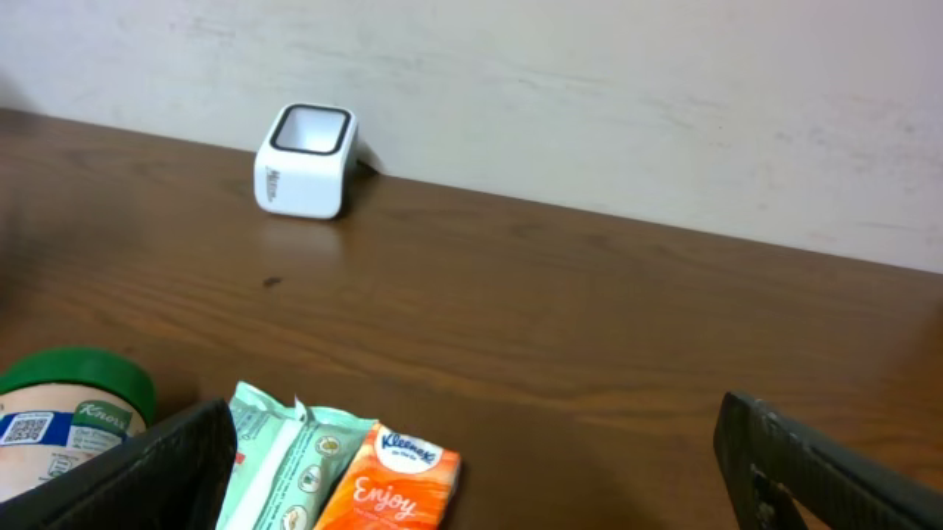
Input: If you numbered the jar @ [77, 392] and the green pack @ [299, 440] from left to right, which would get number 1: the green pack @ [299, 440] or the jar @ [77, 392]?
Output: The jar
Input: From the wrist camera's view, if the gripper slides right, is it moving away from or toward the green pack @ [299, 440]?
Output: Away from
